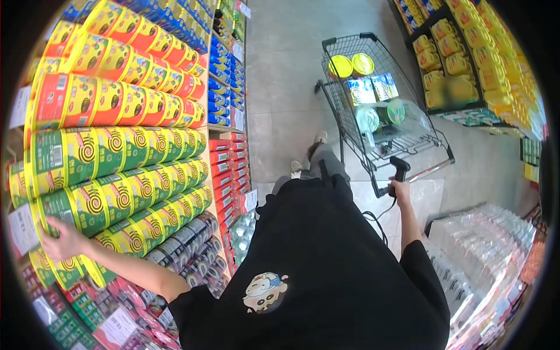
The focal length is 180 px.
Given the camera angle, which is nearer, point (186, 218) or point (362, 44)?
point (186, 218)

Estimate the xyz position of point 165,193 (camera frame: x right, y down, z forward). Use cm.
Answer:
(-40.9, 4.4, 56.7)

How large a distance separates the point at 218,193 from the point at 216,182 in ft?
0.217

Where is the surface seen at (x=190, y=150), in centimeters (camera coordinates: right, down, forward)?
(-38.3, -13.9, 72.1)

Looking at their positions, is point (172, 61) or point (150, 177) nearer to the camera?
point (150, 177)

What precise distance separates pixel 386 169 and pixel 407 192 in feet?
0.485

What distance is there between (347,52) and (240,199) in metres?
1.235

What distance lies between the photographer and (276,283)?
0.766 ft

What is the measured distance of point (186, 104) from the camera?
2.148 feet

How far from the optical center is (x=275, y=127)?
5.126ft

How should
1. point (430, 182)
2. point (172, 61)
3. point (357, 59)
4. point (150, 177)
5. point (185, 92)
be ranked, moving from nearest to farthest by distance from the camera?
point (150, 177) → point (172, 61) → point (185, 92) → point (357, 59) → point (430, 182)

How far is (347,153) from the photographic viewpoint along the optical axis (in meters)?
1.415

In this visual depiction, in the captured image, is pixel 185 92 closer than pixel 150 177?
No

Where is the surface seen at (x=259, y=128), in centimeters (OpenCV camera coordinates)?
(-16.4, -48.9, 159.9)

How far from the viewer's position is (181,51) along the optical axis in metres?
0.546

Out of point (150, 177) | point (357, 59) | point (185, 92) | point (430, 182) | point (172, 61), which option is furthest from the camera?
point (430, 182)

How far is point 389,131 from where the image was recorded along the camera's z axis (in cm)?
81.3

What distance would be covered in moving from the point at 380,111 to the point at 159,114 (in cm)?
110.9

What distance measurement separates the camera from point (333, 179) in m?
0.580

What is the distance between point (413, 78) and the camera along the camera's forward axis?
119.6 centimetres

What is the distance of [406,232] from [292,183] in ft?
1.397

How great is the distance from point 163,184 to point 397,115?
1.160 meters

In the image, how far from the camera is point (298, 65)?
53.22 inches
